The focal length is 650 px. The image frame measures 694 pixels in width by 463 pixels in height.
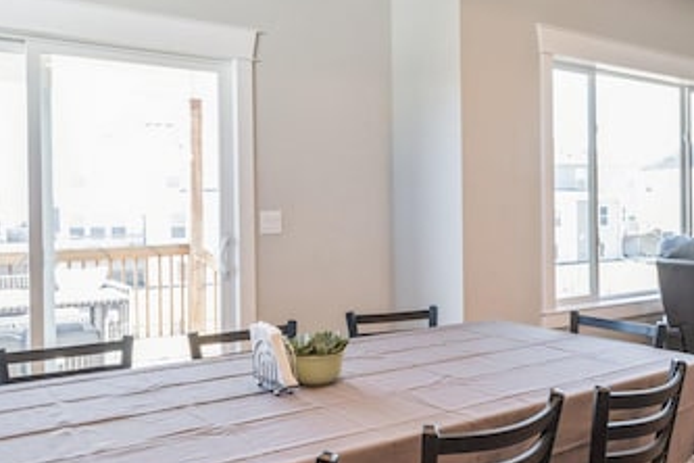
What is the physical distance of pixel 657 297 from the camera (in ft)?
15.4

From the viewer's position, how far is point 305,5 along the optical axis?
377 cm

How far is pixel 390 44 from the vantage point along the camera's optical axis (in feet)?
13.2

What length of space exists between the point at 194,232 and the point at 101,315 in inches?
24.9

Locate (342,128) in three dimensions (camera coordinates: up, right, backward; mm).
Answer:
(616, -18, -3884)

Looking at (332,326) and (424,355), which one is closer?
(424,355)

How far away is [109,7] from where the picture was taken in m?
3.20

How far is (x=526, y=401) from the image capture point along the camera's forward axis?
173 cm

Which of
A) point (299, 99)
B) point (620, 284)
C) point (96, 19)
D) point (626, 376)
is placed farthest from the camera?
point (620, 284)

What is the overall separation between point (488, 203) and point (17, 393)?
2.59 m

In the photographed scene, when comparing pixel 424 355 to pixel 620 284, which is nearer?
pixel 424 355

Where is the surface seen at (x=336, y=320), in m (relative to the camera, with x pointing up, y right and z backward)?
(-0.53, -0.06, -3.88)

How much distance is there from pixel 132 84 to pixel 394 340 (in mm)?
1964

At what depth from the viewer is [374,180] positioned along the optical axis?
157 inches

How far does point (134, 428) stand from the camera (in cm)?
157

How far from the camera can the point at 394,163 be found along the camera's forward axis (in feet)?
13.2

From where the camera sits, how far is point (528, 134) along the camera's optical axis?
3877mm

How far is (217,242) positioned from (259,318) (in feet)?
1.58

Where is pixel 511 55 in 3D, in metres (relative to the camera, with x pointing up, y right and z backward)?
(1.04, 0.98, -3.79)

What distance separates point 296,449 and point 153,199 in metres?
2.32

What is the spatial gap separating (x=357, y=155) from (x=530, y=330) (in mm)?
1683

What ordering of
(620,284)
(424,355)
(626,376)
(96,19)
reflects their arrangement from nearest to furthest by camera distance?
1. (626,376)
2. (424,355)
3. (96,19)
4. (620,284)

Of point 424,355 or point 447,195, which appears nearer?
point 424,355
